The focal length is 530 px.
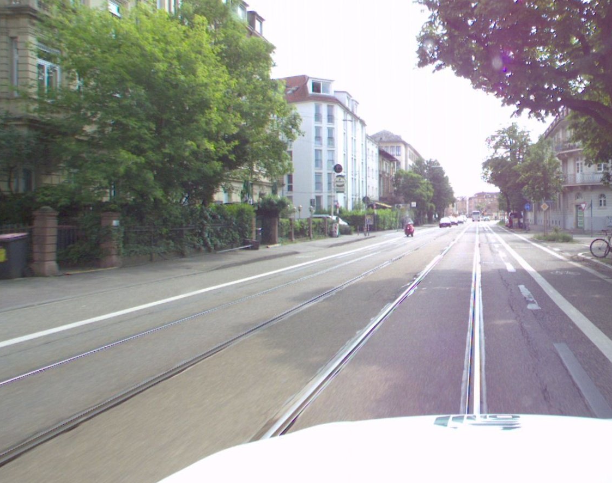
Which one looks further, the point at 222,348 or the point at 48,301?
the point at 48,301

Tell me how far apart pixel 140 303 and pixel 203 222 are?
41.5ft

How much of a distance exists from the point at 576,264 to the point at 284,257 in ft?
41.7

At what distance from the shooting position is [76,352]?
724 cm

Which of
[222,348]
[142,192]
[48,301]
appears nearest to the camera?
[222,348]

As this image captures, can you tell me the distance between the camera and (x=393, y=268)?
15.8 m

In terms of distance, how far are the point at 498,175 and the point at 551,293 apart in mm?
49702

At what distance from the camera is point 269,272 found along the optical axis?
1652 centimetres

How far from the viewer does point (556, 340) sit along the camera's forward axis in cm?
583

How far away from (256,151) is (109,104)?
7060 millimetres

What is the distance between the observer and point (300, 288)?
39.8 feet

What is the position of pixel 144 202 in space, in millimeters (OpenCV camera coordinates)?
(-5205, -1386, 20952)

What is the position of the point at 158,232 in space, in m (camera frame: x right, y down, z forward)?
(-4.72, -0.35, 20.91)

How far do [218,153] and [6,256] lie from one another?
28.6ft

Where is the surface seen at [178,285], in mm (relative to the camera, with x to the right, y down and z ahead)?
(-2798, 1014, 14363)

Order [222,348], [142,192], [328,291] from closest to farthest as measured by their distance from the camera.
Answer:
[222,348] < [328,291] < [142,192]

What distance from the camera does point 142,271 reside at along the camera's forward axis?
18.0m

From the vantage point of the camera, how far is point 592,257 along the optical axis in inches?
638

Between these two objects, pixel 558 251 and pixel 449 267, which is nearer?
pixel 449 267

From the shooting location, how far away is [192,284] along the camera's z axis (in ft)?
46.9

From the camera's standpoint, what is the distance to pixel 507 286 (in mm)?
10694

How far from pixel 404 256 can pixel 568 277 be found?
9647 millimetres

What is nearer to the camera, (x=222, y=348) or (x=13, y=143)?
(x=222, y=348)
